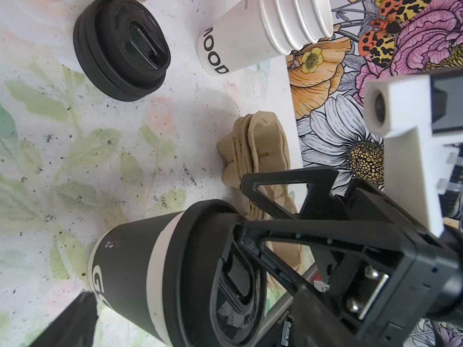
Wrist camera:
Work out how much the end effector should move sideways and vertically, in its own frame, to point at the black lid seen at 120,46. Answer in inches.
left: 2.5 inches; up: 2.9 inches
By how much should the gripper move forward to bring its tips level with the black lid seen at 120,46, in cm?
17.1 centimeters
